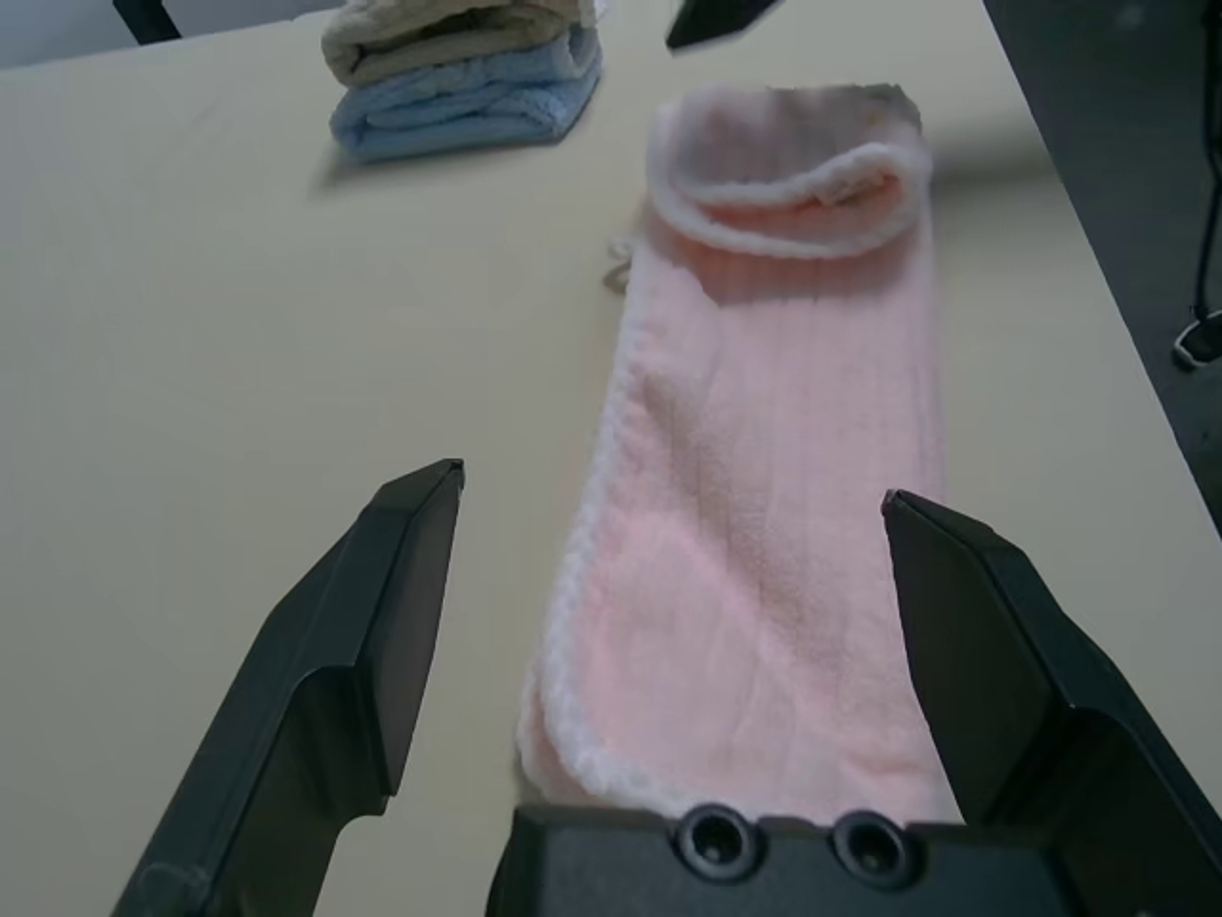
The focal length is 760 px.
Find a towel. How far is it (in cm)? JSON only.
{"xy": [375, 39], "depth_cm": 41.9}
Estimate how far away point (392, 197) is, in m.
0.441
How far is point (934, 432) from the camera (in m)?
0.241
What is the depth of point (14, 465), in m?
0.339
